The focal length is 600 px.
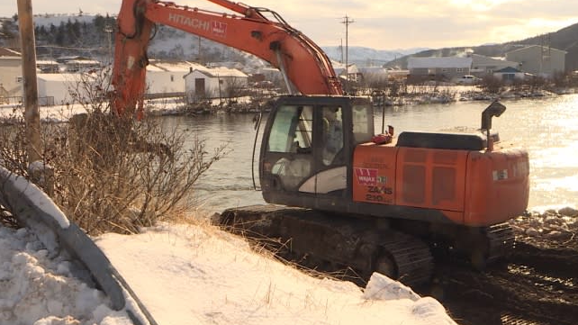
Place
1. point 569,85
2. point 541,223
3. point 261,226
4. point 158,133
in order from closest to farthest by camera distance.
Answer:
point 158,133 < point 261,226 < point 541,223 < point 569,85

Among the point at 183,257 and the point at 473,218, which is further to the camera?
the point at 473,218

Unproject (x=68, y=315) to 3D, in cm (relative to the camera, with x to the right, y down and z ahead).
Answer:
(-139, 97, 377)

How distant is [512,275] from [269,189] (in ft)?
11.9

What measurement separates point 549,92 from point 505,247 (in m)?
63.3

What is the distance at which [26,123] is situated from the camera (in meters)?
5.94

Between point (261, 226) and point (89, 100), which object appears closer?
point (89, 100)

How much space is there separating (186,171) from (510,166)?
4.12 metres

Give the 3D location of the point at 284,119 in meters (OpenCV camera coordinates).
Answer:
(-0.06, -0.62, 8.59)

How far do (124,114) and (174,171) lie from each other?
951 millimetres

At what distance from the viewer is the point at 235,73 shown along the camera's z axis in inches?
2746

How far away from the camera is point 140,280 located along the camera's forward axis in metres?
4.47

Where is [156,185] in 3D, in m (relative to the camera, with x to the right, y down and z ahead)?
(-1.55, 0.26, 6.95)

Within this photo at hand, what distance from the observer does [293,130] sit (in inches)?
337

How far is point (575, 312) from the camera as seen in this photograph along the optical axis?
6817mm

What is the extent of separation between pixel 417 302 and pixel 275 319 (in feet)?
5.35

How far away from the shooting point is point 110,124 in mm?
6871

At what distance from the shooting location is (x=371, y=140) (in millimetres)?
8465

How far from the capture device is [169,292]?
4419mm

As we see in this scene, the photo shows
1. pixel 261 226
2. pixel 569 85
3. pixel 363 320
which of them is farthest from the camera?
pixel 569 85

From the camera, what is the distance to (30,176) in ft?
17.9

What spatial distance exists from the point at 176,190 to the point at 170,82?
56.4 meters

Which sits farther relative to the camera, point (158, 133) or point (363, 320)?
point (158, 133)
